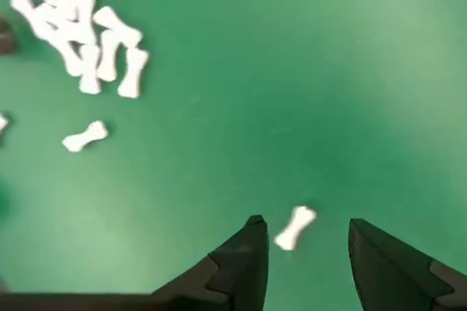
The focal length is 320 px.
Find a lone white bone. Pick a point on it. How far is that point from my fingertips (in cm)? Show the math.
Where the fingertips would meet: at (310, 230), depth ≈ 10.9 cm
Lone white bone: at (296, 227), depth ≈ 18.2 cm
Forward = object depth − fingertip depth = 18.2 − 10.9 = 7.3 cm
Right of the fingertips ≈ -0.1 cm
Down from the fingertips ≈ 1.1 cm
Distance = √(forward² + right² + down²) = √(7.3² + (-0.1)² + 1.1²) = 7.4 cm
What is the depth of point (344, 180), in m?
0.17
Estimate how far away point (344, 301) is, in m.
0.18
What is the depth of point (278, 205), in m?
0.19
